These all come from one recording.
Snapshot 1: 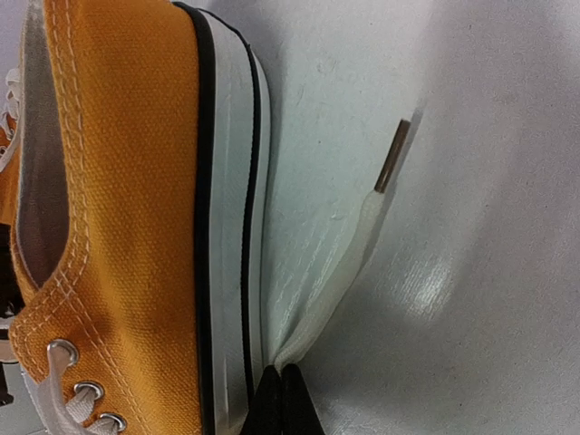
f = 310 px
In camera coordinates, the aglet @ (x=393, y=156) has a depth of 7 centimetres.
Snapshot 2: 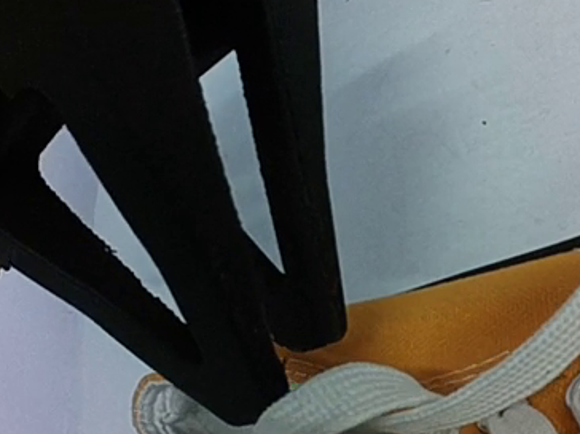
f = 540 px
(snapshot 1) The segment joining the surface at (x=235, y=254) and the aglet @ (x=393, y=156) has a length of 5 centimetres.
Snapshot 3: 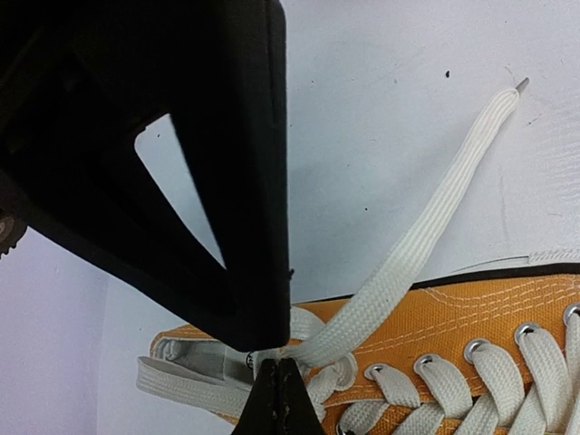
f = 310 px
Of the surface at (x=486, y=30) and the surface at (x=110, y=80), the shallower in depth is the surface at (x=110, y=80).
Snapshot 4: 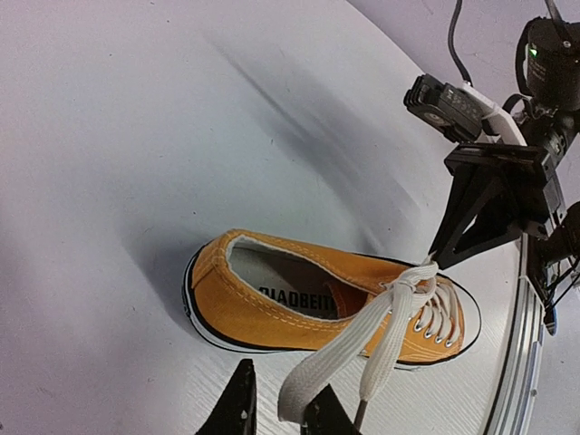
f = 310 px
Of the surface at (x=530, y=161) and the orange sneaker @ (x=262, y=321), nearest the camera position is the orange sneaker @ (x=262, y=321).
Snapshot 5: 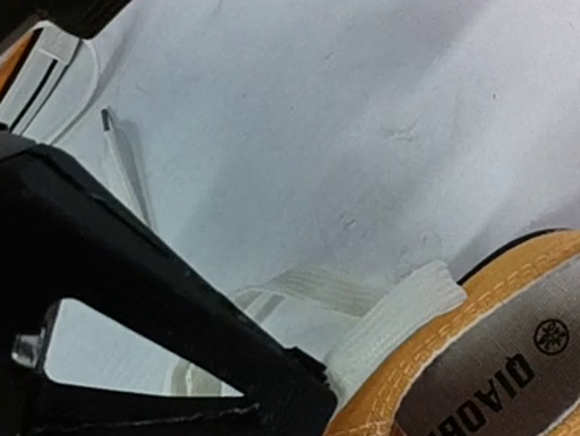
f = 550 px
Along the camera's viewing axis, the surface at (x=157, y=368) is 22 centimetres out.
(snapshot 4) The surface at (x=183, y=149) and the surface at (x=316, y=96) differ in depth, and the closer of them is the surface at (x=183, y=149).
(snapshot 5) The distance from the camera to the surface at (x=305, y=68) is 23 centimetres.
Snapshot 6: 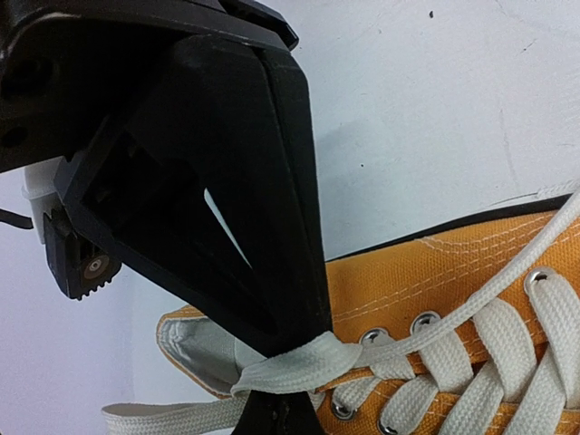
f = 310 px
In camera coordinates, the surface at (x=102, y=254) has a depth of 12 centimetres.
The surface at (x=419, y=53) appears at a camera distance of 14 centimetres.
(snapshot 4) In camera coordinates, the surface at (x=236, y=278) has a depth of 12 centimetres.
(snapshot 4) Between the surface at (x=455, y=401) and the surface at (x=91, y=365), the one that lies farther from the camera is the surface at (x=455, y=401).
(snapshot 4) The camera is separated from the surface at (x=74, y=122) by 18 centimetres.
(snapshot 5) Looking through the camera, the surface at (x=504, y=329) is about 16 centimetres away.
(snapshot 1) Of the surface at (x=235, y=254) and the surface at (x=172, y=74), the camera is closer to the surface at (x=172, y=74).
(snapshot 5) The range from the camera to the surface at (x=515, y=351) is 16 centimetres.
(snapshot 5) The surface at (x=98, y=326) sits 24 centimetres from the camera.
